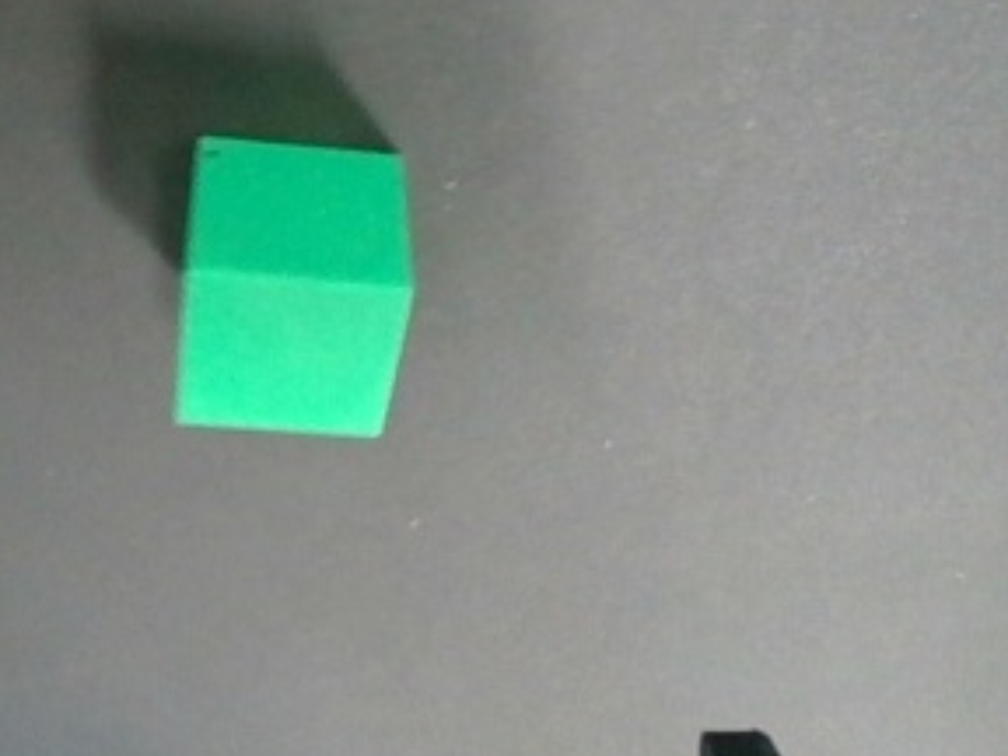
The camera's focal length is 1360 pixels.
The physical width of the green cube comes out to 35 millimeters.
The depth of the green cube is 217 millimeters.
